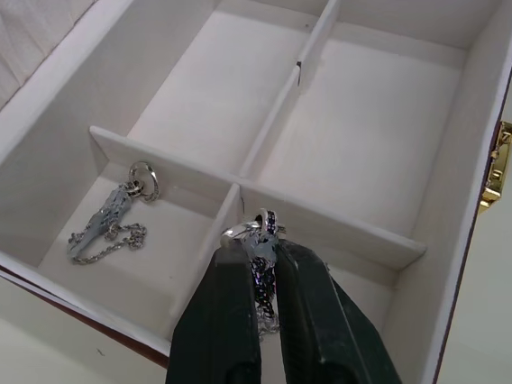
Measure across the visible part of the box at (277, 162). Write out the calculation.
True size ≈ 18.9 cm
Edge pixels: (14, 98), (475, 211)
Apparent size = √((475 - 14)² + (211 - 98)²) = 475 px
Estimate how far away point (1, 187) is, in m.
0.144
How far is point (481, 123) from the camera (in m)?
0.137
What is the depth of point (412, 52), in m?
0.207
